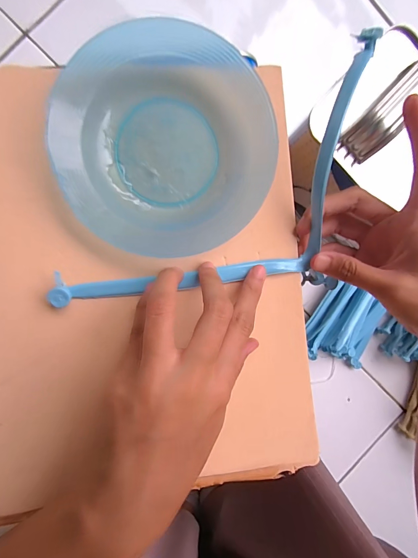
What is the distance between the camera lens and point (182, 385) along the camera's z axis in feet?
0.511

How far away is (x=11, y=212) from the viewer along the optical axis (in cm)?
19.1

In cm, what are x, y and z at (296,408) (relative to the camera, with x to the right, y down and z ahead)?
(6.2, 9.3, 21.7)

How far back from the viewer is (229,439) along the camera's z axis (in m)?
0.213

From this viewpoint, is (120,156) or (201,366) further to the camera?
(120,156)

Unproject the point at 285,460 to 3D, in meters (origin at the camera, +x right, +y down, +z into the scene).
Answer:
(0.054, 0.129, 0.216)

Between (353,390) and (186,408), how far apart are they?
0.432m

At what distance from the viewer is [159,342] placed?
0.157 meters

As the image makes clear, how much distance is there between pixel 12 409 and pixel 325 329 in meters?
0.397

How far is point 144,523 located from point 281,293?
0.505 ft

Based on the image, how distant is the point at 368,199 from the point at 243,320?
0.389 ft

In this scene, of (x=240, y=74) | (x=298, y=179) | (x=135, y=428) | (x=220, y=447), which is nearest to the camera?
(x=135, y=428)

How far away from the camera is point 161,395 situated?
0.502 ft

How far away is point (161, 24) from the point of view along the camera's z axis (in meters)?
0.169

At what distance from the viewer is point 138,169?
19.9 centimetres

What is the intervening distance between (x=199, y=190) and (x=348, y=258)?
108mm

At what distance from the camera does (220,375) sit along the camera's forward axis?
0.170 m

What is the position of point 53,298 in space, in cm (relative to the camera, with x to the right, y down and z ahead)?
(-9.6, 1.2, 18.8)

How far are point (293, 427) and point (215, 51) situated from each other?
24.7cm

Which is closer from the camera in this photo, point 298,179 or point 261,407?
point 261,407

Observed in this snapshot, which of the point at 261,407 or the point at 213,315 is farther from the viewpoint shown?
the point at 261,407

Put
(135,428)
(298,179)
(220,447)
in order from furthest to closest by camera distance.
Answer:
(298,179)
(220,447)
(135,428)

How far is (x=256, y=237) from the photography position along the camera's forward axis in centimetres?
21.0
